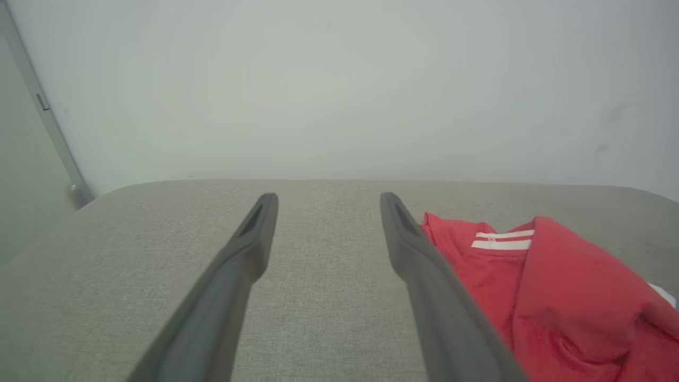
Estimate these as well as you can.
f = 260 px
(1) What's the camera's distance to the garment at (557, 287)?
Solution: 167 millimeters
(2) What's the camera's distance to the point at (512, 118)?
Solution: 619 millimeters
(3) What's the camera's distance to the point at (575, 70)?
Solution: 570 millimeters
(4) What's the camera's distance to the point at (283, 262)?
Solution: 279 millimeters
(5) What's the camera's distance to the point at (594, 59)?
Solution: 558 millimeters
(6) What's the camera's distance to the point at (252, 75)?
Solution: 563 millimeters
